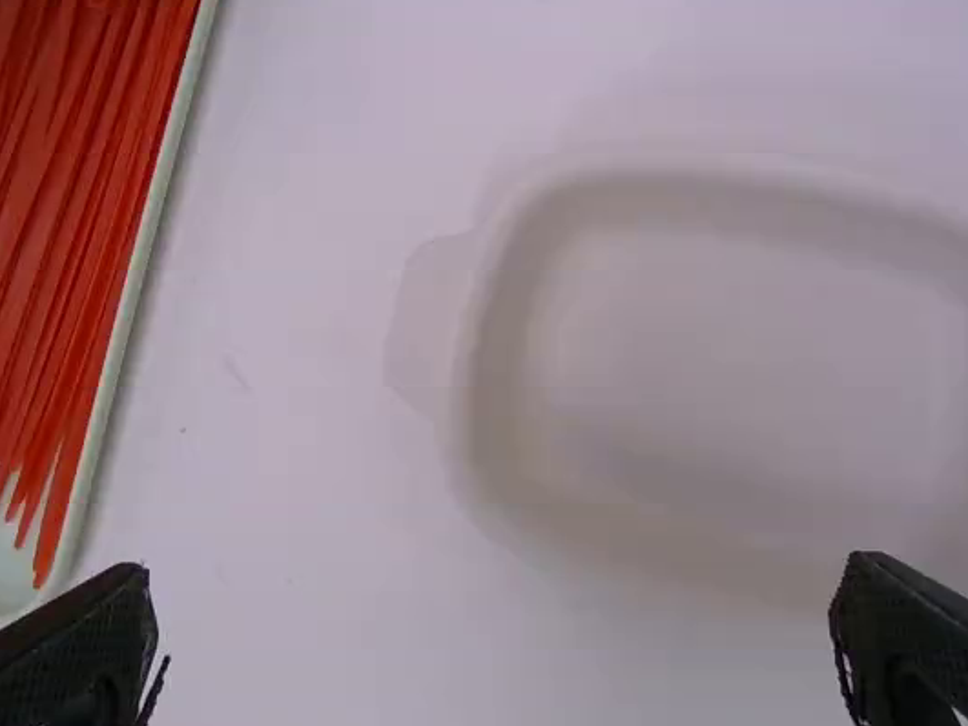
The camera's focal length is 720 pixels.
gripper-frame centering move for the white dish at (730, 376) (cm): right by 8.5, then down by 5.5
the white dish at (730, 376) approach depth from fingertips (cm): 15.9
